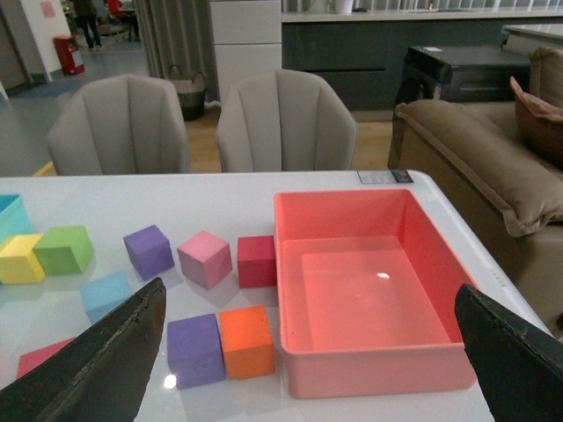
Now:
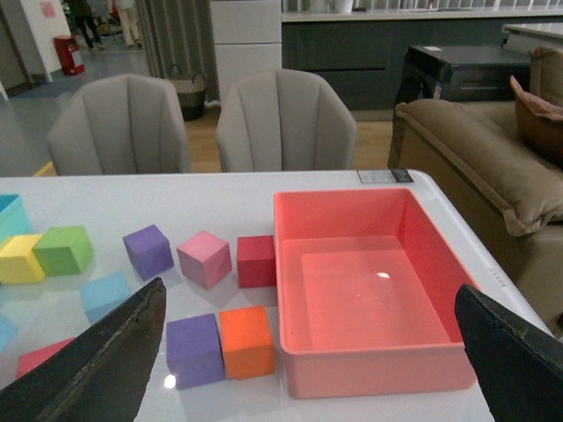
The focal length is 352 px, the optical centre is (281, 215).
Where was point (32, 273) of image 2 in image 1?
[32, 273]
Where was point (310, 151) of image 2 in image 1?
[310, 152]
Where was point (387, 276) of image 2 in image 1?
[387, 276]
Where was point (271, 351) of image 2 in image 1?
[271, 351]
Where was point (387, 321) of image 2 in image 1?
[387, 321]
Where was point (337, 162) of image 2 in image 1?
[337, 162]
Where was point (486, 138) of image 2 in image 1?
[485, 139]
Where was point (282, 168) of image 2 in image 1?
[282, 168]
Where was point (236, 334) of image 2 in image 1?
[236, 334]
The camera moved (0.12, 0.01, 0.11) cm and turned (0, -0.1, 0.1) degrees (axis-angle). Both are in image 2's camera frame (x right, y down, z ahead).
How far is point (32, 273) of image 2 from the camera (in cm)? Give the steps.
Match in image 1: (32, 273)
Lens distortion: small
Corrected for the turn = (32, 273) rotated by (0, 0.1, -0.1) degrees = (33, 273)
Parallax in x = 33 − 32 = 1 px, too small to triangulate
Estimated depth ≈ 58.0 cm
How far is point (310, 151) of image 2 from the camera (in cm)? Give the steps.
Match in image 1: (310, 152)
Lens distortion: small
Corrected for the turn = (310, 152) rotated by (0, 0.1, -0.1) degrees = (311, 152)
Parallax in x = 311 − 310 = 1 px, too small to triangulate
Estimated depth ≈ 126.3 cm
